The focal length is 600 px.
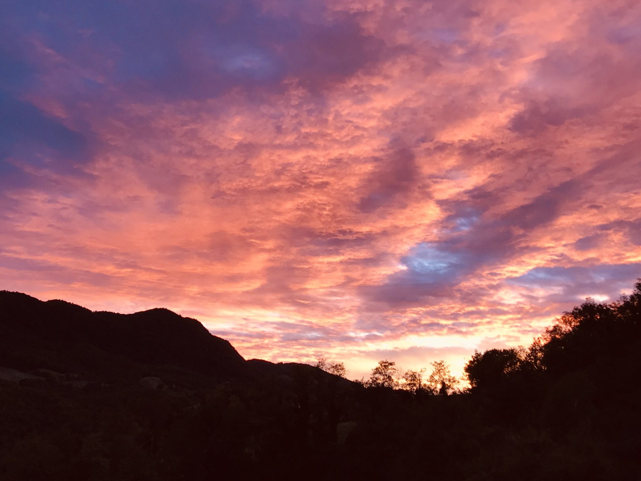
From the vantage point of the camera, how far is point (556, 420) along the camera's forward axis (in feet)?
162

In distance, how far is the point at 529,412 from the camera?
55.5m

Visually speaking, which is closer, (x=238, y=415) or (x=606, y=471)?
(x=606, y=471)

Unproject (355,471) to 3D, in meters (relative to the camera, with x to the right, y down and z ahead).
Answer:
(3.21, 22.50, 58.82)

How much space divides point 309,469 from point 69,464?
30259mm

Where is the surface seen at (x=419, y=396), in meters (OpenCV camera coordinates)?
(9.49, 15.28, 59.65)

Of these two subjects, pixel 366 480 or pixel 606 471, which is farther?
pixel 366 480

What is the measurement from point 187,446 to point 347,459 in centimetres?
1624

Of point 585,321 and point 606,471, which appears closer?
point 606,471

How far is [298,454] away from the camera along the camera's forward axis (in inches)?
2387

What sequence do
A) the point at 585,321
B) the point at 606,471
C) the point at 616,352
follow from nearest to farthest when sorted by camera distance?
the point at 606,471
the point at 616,352
the point at 585,321

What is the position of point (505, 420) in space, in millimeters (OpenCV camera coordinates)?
(16975, 16812, 57768)

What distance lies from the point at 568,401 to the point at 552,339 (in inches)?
938

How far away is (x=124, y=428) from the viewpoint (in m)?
70.3

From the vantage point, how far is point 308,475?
60131mm

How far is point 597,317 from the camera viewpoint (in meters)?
64.3

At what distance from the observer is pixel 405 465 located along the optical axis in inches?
2079

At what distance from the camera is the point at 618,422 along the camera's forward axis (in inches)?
1753

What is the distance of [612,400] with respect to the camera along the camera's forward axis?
47830 mm

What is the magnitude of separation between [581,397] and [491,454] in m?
11.9

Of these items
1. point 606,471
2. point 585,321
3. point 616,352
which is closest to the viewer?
point 606,471

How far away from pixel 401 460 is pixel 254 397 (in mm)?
16395

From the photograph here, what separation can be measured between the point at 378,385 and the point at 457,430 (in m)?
13.1
